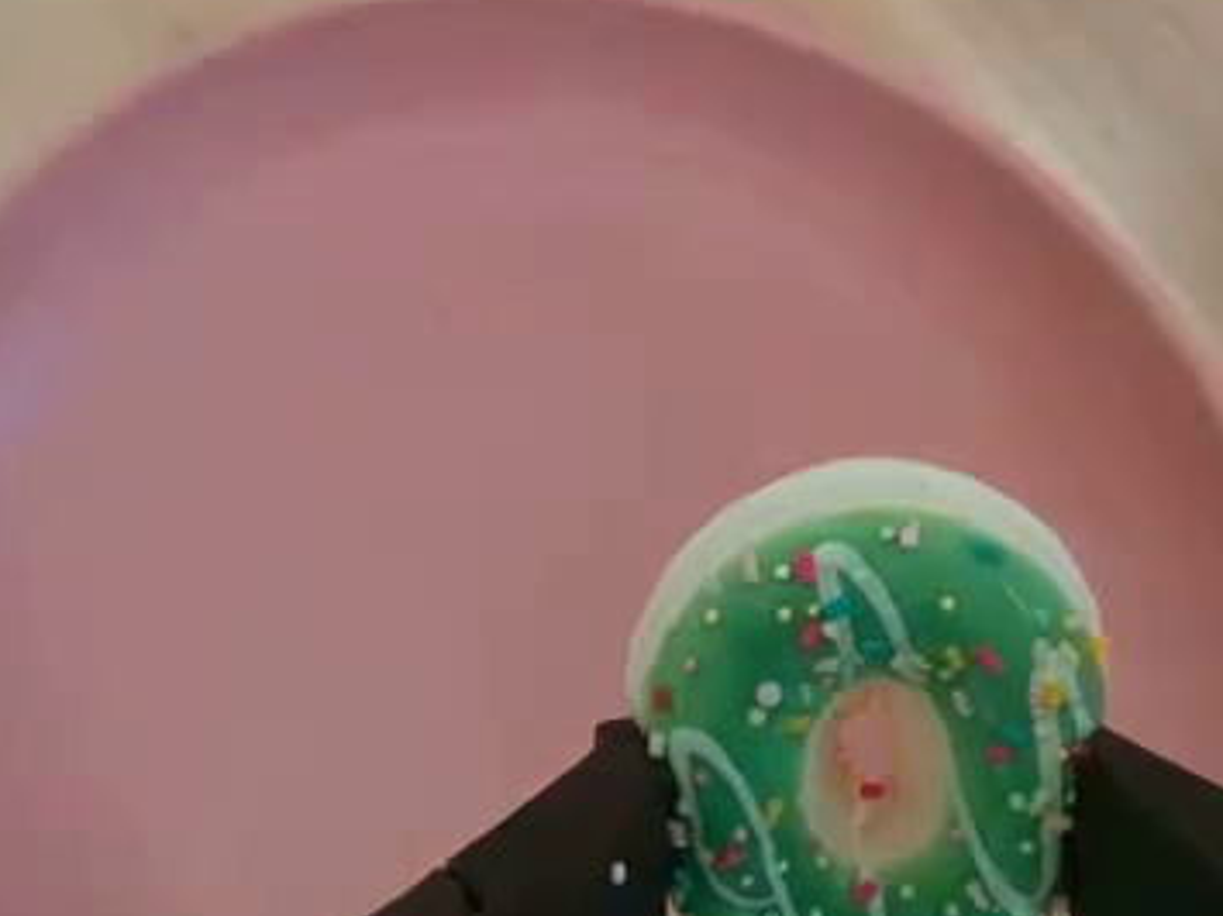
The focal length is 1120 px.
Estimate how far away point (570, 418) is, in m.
0.154
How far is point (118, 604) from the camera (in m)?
0.165
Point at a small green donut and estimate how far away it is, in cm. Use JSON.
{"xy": [866, 683], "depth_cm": 9.5}
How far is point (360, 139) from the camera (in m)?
0.146
